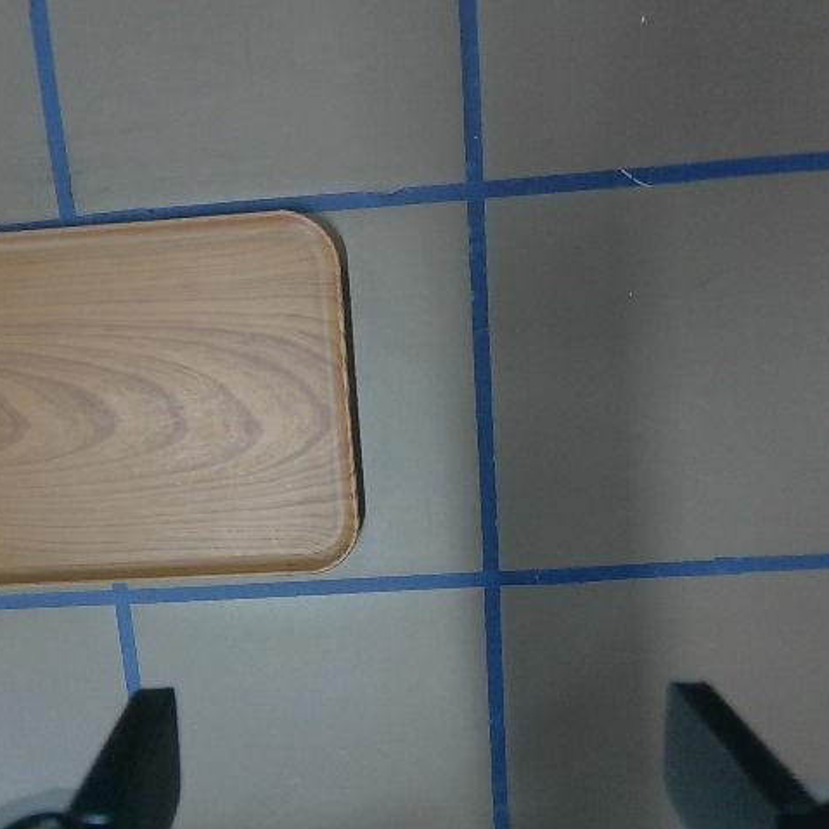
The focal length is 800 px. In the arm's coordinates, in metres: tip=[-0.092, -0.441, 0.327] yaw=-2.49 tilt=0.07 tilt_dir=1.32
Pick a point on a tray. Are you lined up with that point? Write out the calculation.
Tray: pixel (109, 402)
Going straight down, the gripper lands at: (407, 425)
Offset right in the picture ≈ -0.186 m
Offset up in the picture ≈ 0.018 m
Picture right, in the arm's axes = (cos(yaw), sin(yaw)) = (cos(-2.49), sin(-2.49)) = (-0.795, -0.606)
Picture up, in the arm's axes = (-sin(yaw), cos(yaw)) = (0.606, -0.795)
Move = offset right × picture right + offset up × picture up = -0.186 × (-0.795, -0.606) + 0.018 × (0.606, -0.795) = (0.159, 0.098) m
Target = tip + move = (-0.092, -0.441) + (0.159, 0.098) = (0.067, -0.343) m
Distance to move = √(0.159² + 0.098²) = 0.187 m
Lined up (within 0.02 m)? 0.187 ≥ 0.02, so no
